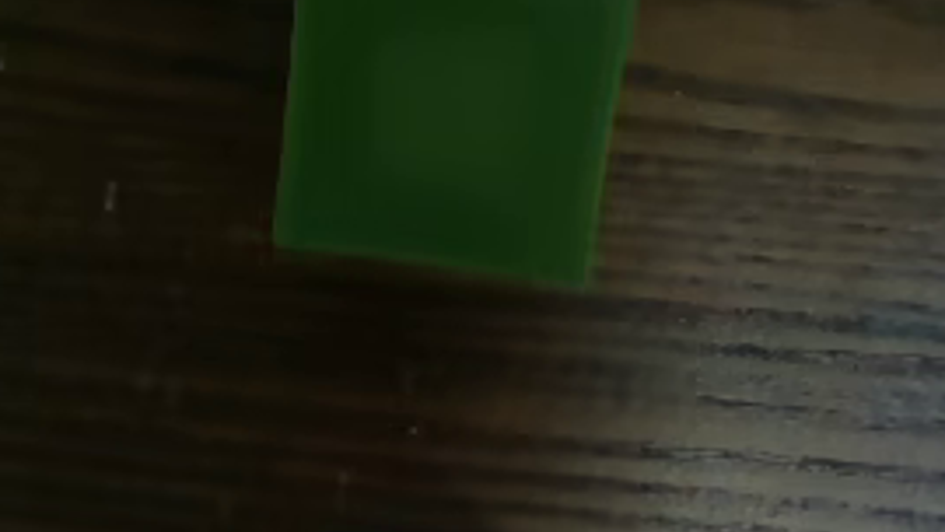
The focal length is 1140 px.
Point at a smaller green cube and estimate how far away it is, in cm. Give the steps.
Position in the image: (460, 26)
Edges: (293, 79), (609, 118)
Size in the image = √((609 - 293)² + (118 - 79)²) = 318 px
Physical size ≈ 2.5 cm
Distance from the camera = focal length × physical size / size in the image = 1140 × 2.5 / 318 = 9.0 cm
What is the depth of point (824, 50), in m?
0.111
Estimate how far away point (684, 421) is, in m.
0.121
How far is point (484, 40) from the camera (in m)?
0.086
